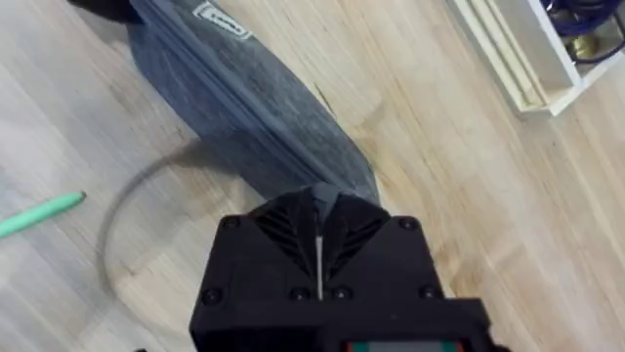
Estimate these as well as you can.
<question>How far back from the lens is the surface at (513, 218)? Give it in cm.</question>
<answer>About 36.5 centimetres.</answer>
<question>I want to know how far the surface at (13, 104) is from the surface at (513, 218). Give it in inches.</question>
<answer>About 17.4 inches.</answer>
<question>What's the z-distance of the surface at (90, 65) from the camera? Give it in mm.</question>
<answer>About 263 millimetres.</answer>
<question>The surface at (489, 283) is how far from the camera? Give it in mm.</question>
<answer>About 364 millimetres.</answer>
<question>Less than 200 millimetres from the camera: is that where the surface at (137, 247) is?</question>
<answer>No.</answer>
